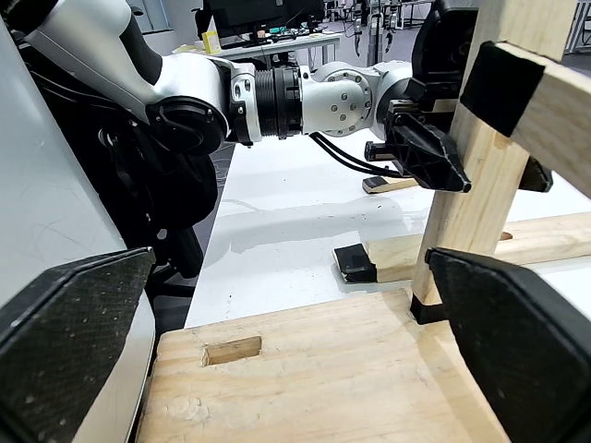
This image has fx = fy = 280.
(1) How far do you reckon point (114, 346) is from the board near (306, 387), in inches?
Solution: 4.7 inches.
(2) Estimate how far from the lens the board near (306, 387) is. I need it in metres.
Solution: 0.164 metres.
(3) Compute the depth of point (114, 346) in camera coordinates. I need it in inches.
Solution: 3.1 inches.
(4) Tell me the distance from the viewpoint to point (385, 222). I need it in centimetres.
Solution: 31.6 centimetres.
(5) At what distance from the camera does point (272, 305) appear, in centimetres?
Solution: 24.6 centimetres.
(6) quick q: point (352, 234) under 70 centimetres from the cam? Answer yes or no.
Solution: Yes.
